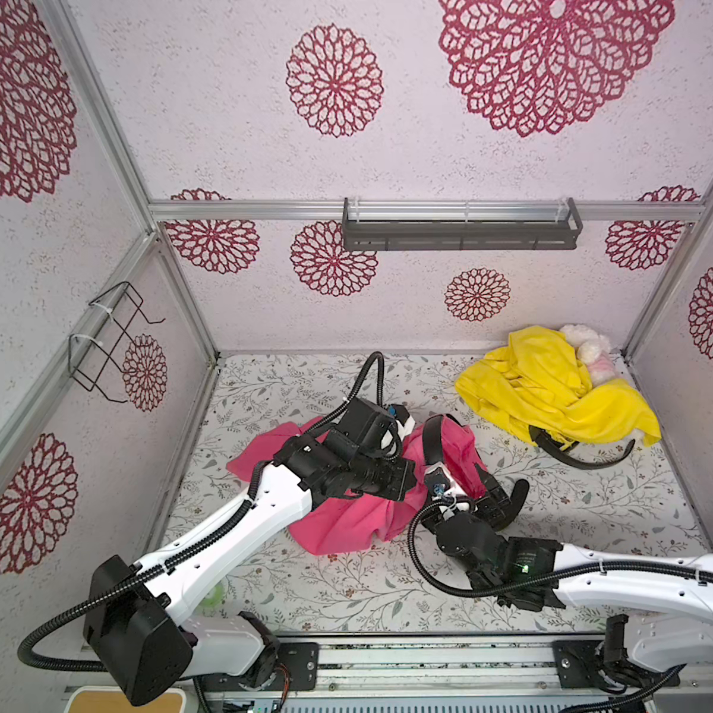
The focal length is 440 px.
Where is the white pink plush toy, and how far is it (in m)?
(592, 348), 1.026 m
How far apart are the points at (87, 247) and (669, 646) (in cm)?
109.8
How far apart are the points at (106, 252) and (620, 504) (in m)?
1.150
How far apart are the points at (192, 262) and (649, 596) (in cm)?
109.9
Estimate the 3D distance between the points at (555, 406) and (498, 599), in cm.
53.3
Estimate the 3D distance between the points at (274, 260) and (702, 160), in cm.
93.2
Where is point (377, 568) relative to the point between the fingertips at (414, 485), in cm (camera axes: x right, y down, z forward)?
-6.9, 18.2, 10.2
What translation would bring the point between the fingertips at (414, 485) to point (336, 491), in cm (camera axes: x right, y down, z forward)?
-10.4, -3.4, -20.4
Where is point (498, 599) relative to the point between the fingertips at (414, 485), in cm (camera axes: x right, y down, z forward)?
10.3, 10.7, -19.1
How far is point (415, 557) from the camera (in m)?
0.625
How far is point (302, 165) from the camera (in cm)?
88.6
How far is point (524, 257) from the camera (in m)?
1.058
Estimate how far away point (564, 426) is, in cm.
98.1
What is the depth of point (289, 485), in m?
0.507
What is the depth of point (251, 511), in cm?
47.3
